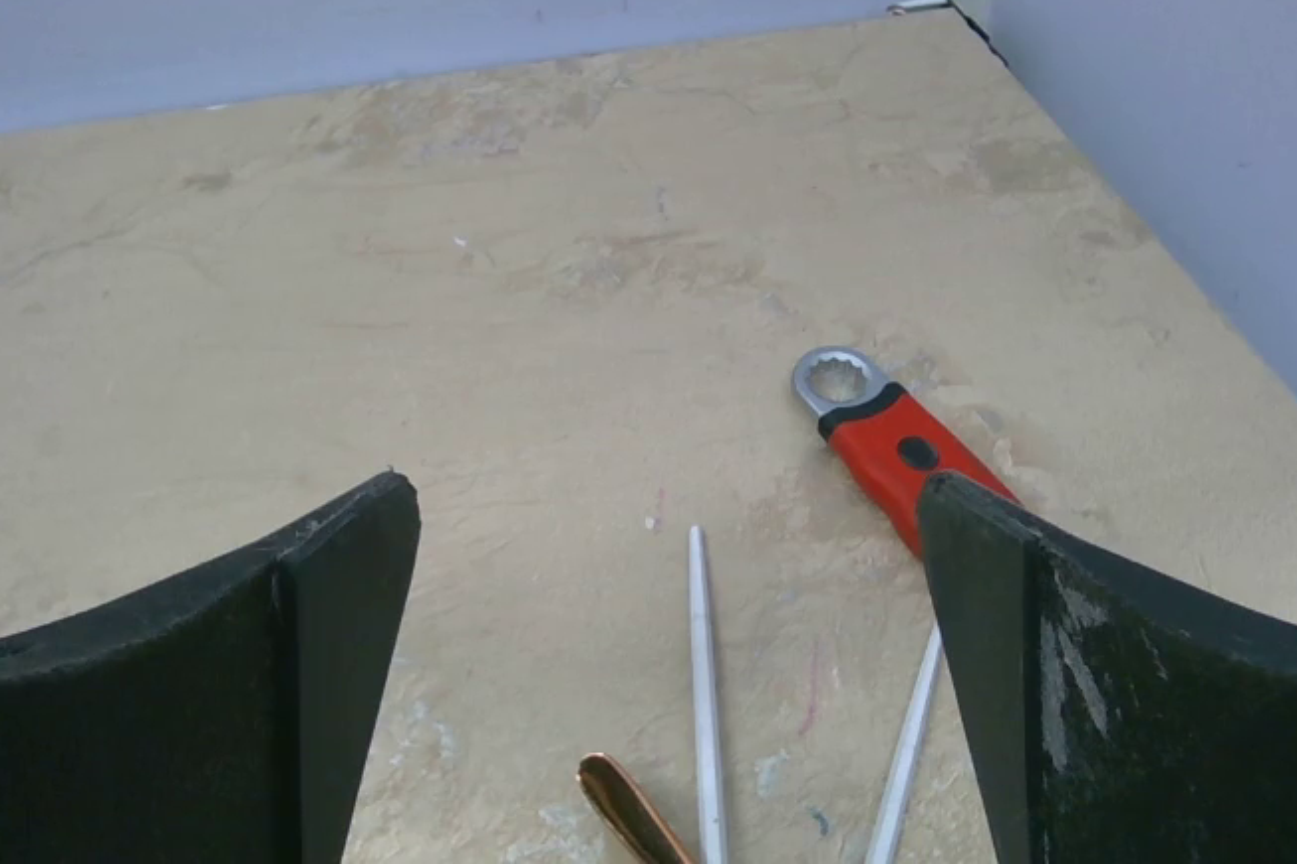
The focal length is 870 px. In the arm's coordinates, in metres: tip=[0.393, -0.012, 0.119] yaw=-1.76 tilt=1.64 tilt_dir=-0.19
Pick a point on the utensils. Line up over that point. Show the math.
Utensils: at (702, 686)
Spot straight below the gripper: (691, 735)
Gap right in the picture ≈ 0.003 m
Gap up in the picture ≈ 0.014 m
Picture right, in the arm's axes = (cos(yaw), sin(yaw)) = (cos(-1.76), sin(-1.76)) = (-0.188, -0.982)
Picture up, in the arm's axes = (-sin(yaw), cos(yaw)) = (0.982, -0.188)
Move = gap right × picture right + gap up × picture up = 0.003 × (-0.188, -0.982) + 0.014 × (0.982, -0.188) = (0.013, -0.006) m
Goal = tip + move = (0.393, -0.012) + (0.013, -0.006) = (0.406, -0.018) m
Length of the move = √(0.013² + (-0.006)²) = 0.014 m
Lined up before the move (within 0.02 m)? 0.014 < 0.02, so yes
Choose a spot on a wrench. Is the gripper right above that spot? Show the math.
Wrench: at (880, 437)
Spot straight below the gripper: (691, 735)
Gap right in the picture ≈ 0.063 m
Gap up in the picture ≈ 0.088 m
Picture right, in the arm's axes = (cos(yaw), sin(yaw)) = (cos(-1.76), sin(-1.76)) = (-0.188, -0.982)
Picture up, in the arm's axes = (-sin(yaw), cos(yaw)) = (0.982, -0.188)
Move = gap right × picture right + gap up × picture up = 0.063 × (-0.188, -0.982) + 0.088 × (0.982, -0.188) = (0.075, -0.078) m
Goal = tip + move = (0.393, -0.012) + (0.075, -0.078) = (0.468, -0.090) m
Length of the move = √(0.075² + (-0.078)²) = 0.108 m
Lined up (within 0.02 m)? 0.108 ≥ 0.02, so no
